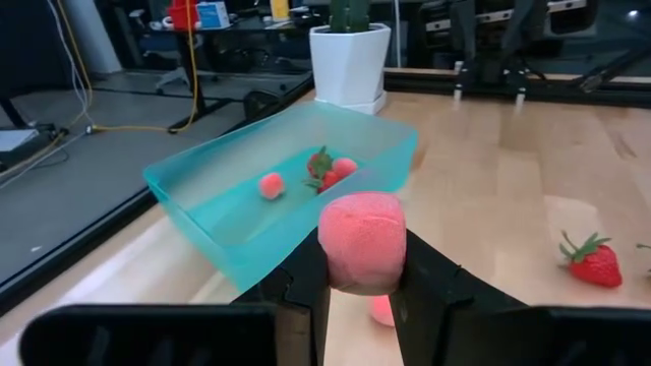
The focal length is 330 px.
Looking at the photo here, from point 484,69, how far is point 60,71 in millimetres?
4361

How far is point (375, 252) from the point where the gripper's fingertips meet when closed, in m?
0.023

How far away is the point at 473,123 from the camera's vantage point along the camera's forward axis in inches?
21.28

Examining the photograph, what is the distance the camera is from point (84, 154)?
2.529m

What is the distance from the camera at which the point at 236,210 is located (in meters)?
0.389

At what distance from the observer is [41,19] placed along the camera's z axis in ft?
10.703

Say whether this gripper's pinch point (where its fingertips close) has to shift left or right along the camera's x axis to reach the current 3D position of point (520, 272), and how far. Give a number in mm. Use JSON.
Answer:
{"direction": "right", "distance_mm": 157}

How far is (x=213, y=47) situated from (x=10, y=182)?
8.013ft

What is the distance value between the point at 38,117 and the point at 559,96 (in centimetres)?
423.9

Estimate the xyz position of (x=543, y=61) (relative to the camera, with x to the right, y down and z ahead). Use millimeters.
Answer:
(440, -255, 665)

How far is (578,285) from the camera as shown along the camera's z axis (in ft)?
0.882

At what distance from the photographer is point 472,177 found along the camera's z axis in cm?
41.1

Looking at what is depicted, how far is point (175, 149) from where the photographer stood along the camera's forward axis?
245.3 cm

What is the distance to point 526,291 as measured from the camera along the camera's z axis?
0.268 meters

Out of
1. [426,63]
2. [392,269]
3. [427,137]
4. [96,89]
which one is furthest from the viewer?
[96,89]

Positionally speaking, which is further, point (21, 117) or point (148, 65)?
point (148, 65)

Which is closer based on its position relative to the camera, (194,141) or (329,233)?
(329,233)

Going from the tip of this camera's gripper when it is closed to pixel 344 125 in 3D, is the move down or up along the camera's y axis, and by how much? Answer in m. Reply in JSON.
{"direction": "up", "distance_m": 0.102}

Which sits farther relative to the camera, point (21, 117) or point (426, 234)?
point (21, 117)

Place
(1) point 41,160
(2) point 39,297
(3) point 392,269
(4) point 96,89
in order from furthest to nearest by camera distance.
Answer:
(4) point 96,89 > (1) point 41,160 > (2) point 39,297 > (3) point 392,269

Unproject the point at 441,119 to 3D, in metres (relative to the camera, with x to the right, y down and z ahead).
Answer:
(0.194, -0.114, 0.561)

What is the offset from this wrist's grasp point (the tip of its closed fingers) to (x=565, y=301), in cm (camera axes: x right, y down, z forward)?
(17.7, 7.2, 14.8)

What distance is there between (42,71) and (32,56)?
150 millimetres

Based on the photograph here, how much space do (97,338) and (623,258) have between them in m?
0.384

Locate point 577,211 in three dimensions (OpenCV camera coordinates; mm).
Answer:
(263, 27, 344)

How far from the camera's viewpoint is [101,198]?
1.990m

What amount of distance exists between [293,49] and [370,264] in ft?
12.699
